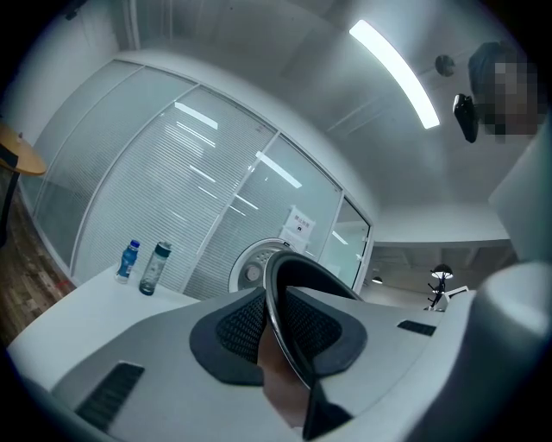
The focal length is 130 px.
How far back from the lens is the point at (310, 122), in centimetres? 152.1
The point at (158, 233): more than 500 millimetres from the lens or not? Yes
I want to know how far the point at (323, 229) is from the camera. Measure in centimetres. 143.0
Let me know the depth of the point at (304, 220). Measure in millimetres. 1318
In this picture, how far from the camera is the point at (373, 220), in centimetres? 196.0
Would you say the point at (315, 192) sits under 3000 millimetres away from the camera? Yes
